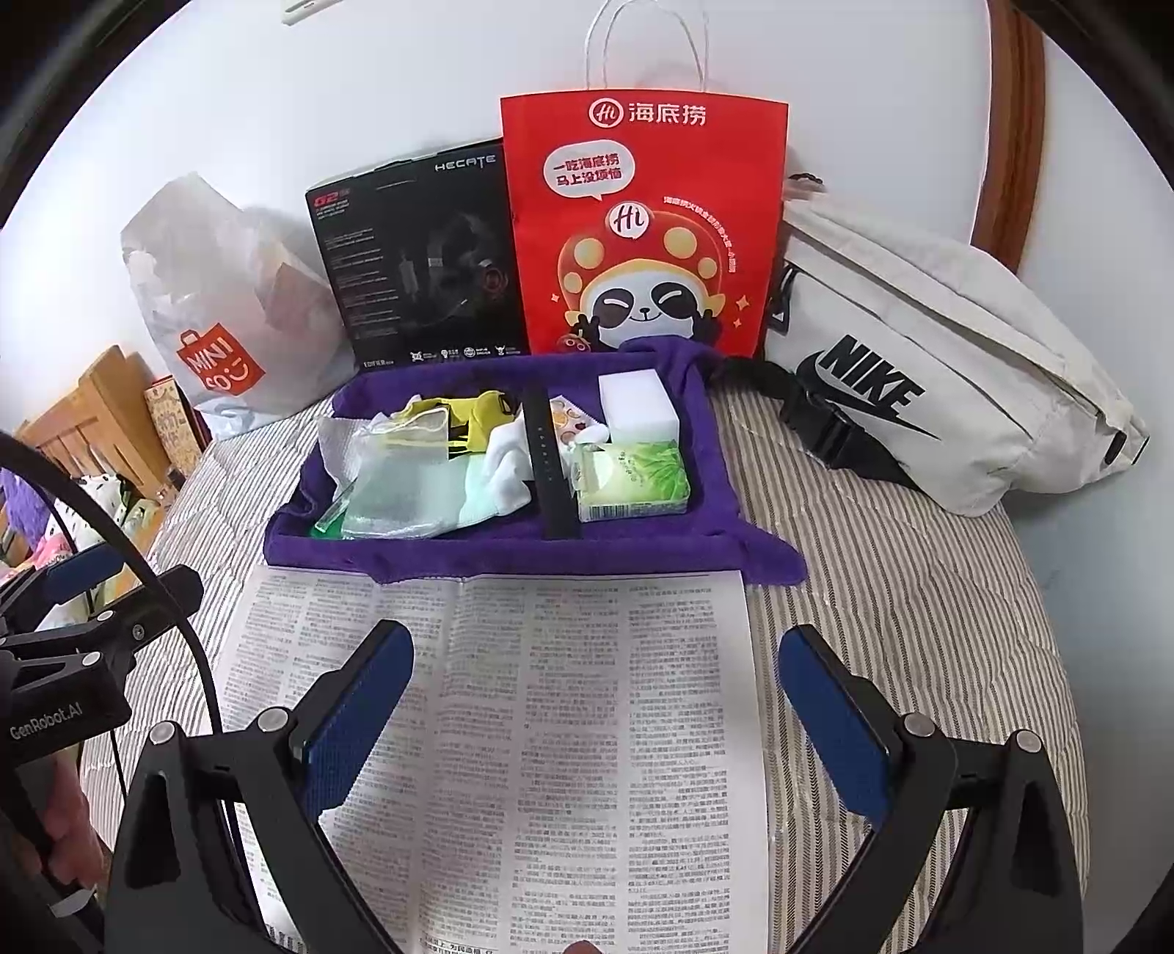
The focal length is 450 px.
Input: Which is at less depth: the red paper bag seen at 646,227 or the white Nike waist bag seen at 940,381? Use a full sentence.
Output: Of the white Nike waist bag seen at 940,381 and the red paper bag seen at 646,227, the one nearer the lens is the white Nike waist bag.
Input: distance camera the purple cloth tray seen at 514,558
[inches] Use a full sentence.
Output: Along the camera's viewing axis, the purple cloth tray seen at 514,558 is 10.5 inches out.
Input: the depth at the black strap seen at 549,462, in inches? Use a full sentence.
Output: The black strap seen at 549,462 sits 12.5 inches from the camera.
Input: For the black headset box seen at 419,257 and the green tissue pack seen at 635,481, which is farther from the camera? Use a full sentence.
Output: For the black headset box seen at 419,257 versus the green tissue pack seen at 635,481, the deeper object is the black headset box.
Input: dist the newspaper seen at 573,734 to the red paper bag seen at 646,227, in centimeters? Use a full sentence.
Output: The red paper bag seen at 646,227 lies at a distance from the newspaper seen at 573,734 of about 37.3 centimeters.
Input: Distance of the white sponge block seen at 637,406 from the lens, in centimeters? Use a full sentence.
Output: The depth of the white sponge block seen at 637,406 is 34.0 centimeters.
